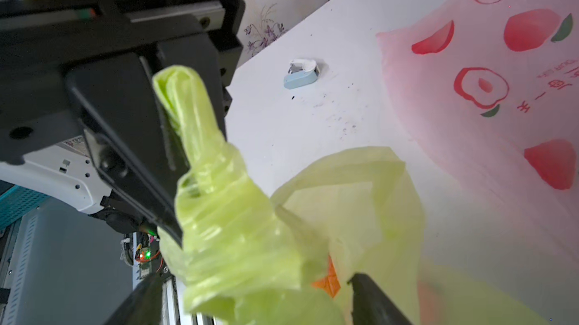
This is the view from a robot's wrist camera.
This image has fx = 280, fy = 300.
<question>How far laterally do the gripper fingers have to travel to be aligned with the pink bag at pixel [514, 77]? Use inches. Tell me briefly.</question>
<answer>Roughly 13.2 inches to the right.</answer>
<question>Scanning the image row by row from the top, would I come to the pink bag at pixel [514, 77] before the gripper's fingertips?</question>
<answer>Yes.</answer>
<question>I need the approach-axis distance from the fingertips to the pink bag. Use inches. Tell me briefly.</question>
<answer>The pink bag: 11.3 inches.</answer>
